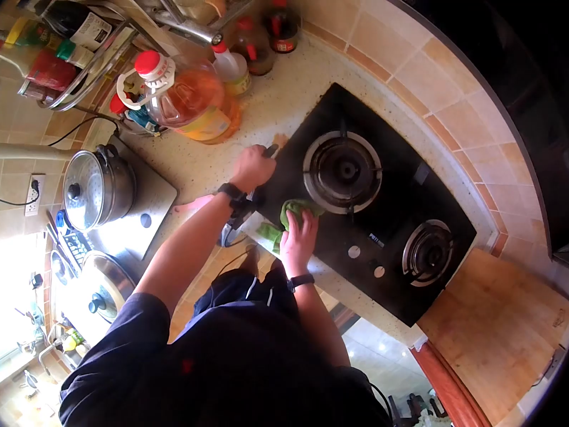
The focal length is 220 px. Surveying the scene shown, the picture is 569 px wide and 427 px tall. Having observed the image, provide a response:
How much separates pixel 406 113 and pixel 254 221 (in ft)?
1.836

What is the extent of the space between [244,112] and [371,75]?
40.5 cm

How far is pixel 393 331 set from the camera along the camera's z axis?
2.091 feet

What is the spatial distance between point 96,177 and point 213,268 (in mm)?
1025

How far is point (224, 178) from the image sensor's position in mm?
585

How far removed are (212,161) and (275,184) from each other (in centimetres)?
48.1

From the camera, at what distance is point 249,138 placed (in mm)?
568

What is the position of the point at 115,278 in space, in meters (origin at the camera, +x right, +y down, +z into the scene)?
(-0.503, 0.201, 0.493)

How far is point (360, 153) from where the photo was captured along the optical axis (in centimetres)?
53.2

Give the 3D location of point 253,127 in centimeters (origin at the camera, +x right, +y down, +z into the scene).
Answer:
(-8.3, -23.8, 56.4)

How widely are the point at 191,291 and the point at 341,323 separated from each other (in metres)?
1.088

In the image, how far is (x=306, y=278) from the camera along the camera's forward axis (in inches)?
20.46

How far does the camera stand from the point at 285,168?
100.3 cm

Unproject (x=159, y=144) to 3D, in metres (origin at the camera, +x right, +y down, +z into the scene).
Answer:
(-0.377, -0.214, 0.565)

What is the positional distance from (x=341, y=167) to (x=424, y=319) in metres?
0.634

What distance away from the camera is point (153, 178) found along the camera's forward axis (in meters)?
0.525

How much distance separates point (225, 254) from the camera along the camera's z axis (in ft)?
4.422

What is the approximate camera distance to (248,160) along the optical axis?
1.450ft
